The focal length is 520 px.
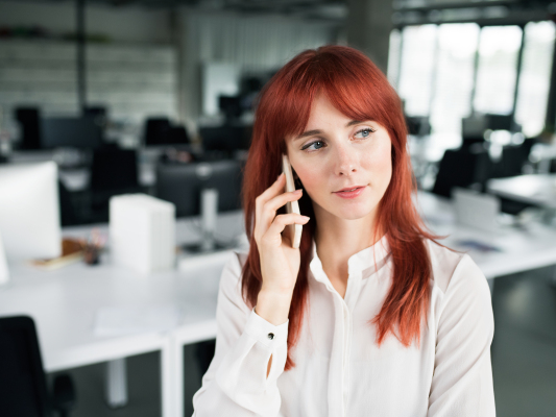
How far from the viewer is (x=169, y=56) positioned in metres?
11.6

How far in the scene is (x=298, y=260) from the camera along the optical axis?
4.25 ft

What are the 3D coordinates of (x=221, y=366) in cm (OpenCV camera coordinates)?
(-13, 37, 122)

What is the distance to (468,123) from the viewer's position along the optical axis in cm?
774

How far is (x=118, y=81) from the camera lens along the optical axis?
36.2 feet

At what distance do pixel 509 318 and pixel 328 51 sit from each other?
329 cm

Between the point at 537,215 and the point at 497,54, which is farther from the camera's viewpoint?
the point at 497,54

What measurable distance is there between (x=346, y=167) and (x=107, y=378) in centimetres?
205

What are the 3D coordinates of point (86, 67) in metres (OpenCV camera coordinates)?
(-3.84, -2.83, 10.58)

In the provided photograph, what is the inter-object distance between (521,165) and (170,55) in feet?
26.8

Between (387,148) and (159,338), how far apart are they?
1.08 metres

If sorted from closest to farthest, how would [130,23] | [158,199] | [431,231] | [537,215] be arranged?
[431,231]
[158,199]
[537,215]
[130,23]

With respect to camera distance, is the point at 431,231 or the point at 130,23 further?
the point at 130,23

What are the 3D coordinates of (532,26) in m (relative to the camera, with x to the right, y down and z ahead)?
(4.66, -3.34, 9.48)

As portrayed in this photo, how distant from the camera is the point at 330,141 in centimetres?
120

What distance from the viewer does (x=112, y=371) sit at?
265 centimetres

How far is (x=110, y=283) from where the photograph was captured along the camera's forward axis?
228cm

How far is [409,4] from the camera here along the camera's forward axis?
949 centimetres

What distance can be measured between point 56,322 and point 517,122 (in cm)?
949

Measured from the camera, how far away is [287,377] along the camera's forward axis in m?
1.31

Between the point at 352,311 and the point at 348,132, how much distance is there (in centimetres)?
46

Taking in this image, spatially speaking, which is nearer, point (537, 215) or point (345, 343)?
point (345, 343)

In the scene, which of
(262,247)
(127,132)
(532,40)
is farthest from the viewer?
(532,40)
